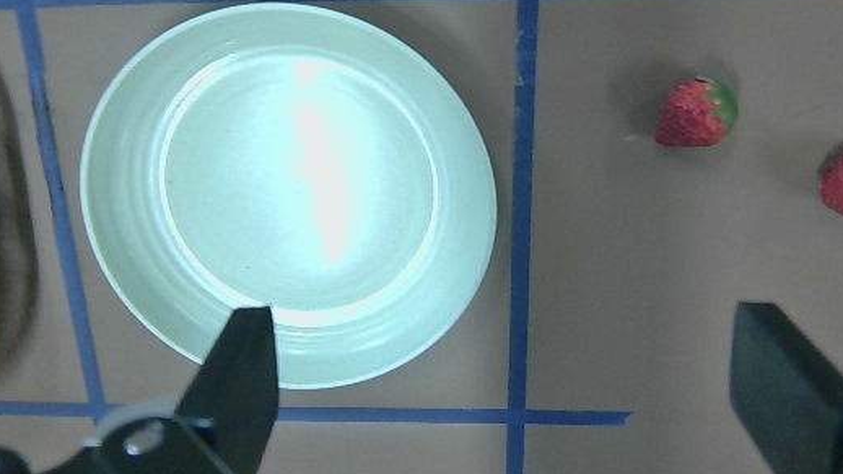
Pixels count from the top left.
Need to align with the strawberries: what's my horizontal and vertical correction? Report lengths in inches.
right: 3.7 / up: 0.6

Does the plate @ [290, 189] appear on the left or right relative to the tool tip?
left

how far ahead of the gripper tips is the plate along its axis
Report lengths in inches. Number only.
8.3

Robot self-check: advance 3 inches in gripper direction; still short of the strawberries? Reply YES or NO.
YES

